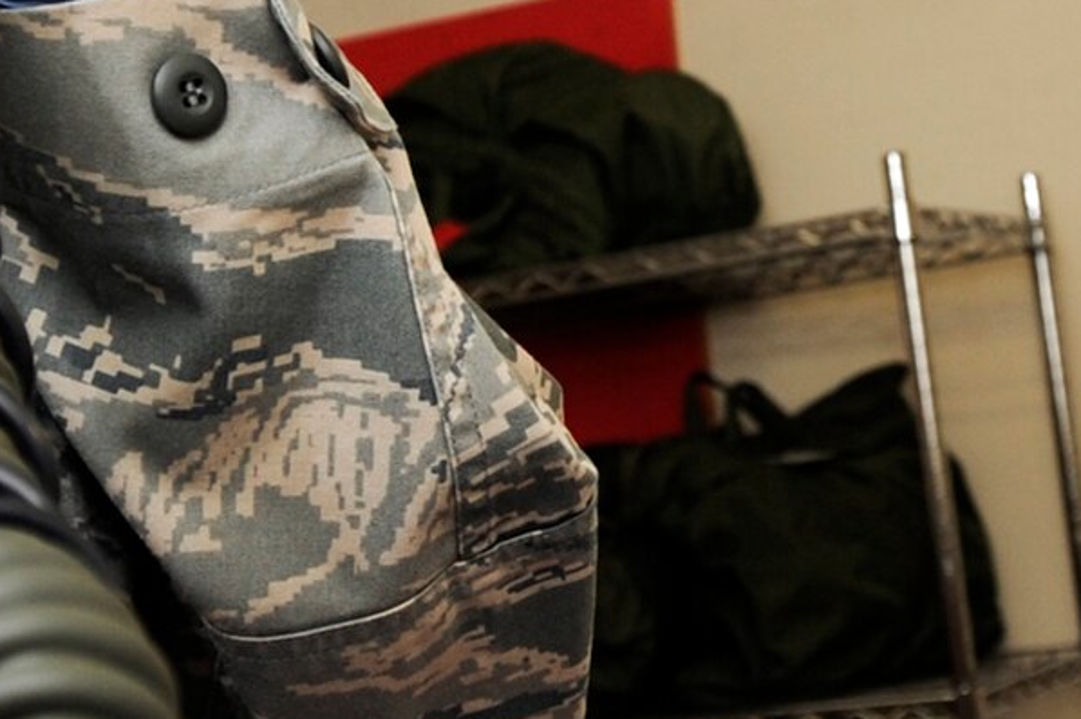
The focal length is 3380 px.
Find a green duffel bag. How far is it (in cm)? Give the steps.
Pixel: (778, 555)
Opposite edges: (604, 609), (973, 490)
Span in the image = sqrt((973 - 604)**2 + (609 - 490)**2) = 388 px
Real span ~ 28.2 cm
Depth = focal length * real span / span in the image = 3380 * 28.2 / 388 = 245.7 cm
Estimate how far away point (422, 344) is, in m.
0.922
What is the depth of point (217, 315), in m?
0.900
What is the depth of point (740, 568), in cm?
242.5
